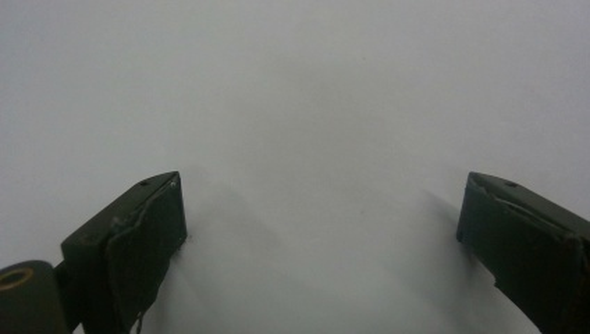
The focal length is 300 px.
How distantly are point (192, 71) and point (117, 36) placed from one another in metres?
0.047

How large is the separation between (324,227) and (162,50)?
4.58 inches

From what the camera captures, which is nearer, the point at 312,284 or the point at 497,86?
the point at 312,284

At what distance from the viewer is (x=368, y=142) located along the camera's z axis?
0.130 meters

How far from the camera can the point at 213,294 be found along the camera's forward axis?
0.348 feet

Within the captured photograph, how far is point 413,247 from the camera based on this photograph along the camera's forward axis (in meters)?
0.114

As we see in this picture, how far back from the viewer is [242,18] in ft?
0.505

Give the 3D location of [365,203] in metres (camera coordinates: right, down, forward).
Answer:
(0.028, 0.015, 0.120)

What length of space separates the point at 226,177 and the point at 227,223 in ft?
0.062

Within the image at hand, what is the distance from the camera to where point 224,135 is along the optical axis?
13.1cm

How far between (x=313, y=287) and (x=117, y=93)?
121 mm

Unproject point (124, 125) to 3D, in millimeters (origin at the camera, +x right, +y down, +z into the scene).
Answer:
(-74, -18, 132)

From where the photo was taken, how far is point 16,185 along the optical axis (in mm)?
119

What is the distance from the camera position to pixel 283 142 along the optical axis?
5.11 inches

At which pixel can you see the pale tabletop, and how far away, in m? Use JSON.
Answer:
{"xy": [306, 84], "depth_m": 0.141}

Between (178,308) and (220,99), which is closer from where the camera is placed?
(178,308)

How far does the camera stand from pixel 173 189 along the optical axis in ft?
0.278
